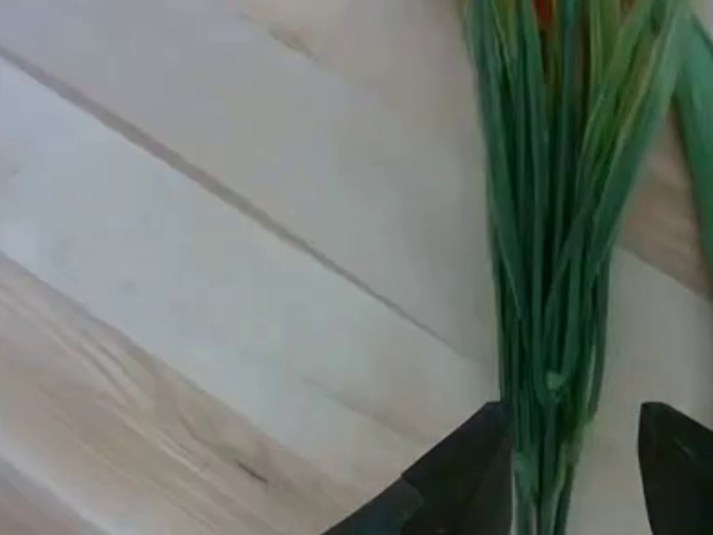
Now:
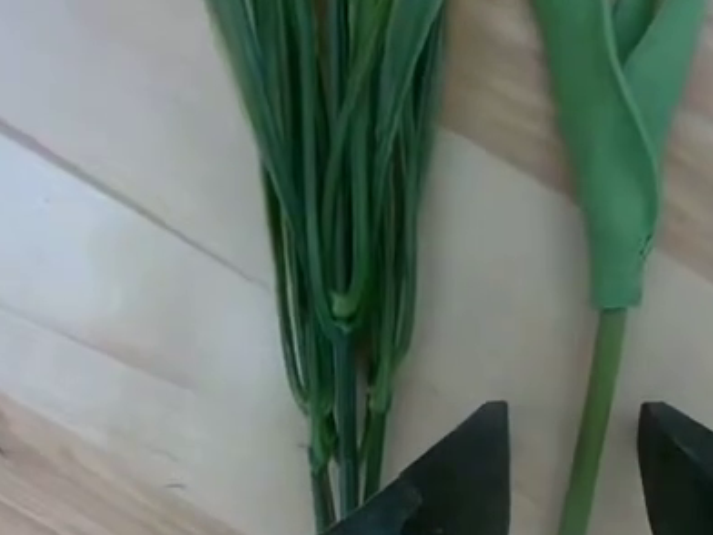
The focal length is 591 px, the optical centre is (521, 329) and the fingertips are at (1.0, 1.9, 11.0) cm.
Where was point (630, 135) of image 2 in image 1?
out of view
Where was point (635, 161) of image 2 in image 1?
out of view
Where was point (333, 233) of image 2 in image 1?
[552, 326]
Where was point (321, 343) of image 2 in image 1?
[533, 406]
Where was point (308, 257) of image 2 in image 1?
[531, 342]
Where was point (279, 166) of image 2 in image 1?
[514, 271]
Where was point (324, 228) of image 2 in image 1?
[546, 322]
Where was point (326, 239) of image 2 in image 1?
[546, 330]
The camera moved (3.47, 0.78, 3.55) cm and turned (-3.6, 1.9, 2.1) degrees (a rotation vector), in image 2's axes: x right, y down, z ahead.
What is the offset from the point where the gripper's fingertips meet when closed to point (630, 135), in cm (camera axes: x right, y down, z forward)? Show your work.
Match in image 1: out of view, so can't triangulate
Depth by eye ≈ 10.7 cm
Right of the camera = (x − centre x) × depth / focal length = (630 − 521) × 10.7 / 591 = 2.0 cm
Down from the camera = (y − centre y) × depth / focal length = (135 − 329) × 10.7 / 591 = -3.5 cm
Offset = (right, down, depth) − fingertips = (2.0, -3.5, 10.7) − (1.0, 1.9, 11.0) = (1.0, -5.4, -0.3) cm
Would the fingertips close on that exact spot? no
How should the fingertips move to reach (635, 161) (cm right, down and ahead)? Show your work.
Match in image 1: out of view, so can't triangulate
Depth by eye ≈ 10.7 cm
Right of the camera = (x − centre x) × depth / focal length = (635 − 521) × 10.7 / 591 = 2.1 cm
Down from the camera = (y − centre y) × depth / focal length = (161 − 329) × 10.7 / 591 = -3.0 cm
Offset = (right, down, depth) − fingertips = (2.1, -3.0, 10.7) − (1.0, 1.9, 11.0) = (1.1, -4.9, -0.3) cm
Would the fingertips close on that exact spot? no
